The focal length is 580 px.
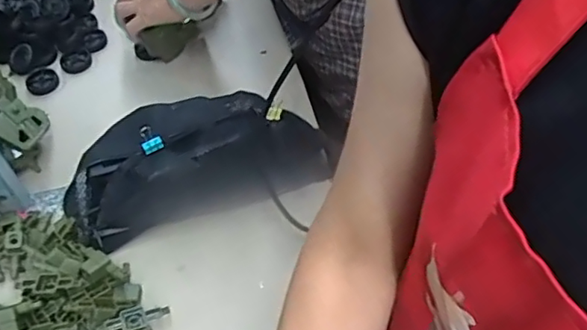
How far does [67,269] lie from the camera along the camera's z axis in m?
0.558

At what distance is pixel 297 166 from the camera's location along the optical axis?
651 millimetres

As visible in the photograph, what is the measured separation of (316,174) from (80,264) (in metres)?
0.271

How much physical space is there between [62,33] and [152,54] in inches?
5.69

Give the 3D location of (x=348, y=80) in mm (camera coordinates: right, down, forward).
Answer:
(80, -124, 847)

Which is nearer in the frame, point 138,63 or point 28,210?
point 28,210

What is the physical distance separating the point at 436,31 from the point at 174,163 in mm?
406

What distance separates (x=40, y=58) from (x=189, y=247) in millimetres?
389

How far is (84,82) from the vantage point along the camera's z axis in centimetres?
79.4

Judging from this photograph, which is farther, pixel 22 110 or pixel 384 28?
pixel 22 110

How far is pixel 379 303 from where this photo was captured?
1.231ft

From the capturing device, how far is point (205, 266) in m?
0.620

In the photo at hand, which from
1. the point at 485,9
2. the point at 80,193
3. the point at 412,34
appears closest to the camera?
the point at 485,9

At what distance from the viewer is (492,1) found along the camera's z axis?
208 mm

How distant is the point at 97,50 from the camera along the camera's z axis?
32.67 inches

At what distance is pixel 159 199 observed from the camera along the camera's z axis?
60.2 centimetres

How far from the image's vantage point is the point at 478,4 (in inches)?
8.39

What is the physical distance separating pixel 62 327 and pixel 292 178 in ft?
0.922

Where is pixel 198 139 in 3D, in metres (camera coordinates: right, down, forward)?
(-0.100, -0.027, 0.601)

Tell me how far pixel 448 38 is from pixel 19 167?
0.594 m

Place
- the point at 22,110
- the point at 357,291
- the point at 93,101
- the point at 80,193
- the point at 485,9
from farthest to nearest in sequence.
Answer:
the point at 93,101
the point at 22,110
the point at 80,193
the point at 357,291
the point at 485,9

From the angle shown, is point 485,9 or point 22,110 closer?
point 485,9

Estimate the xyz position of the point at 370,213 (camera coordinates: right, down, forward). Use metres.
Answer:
(0.045, 0.028, 0.337)
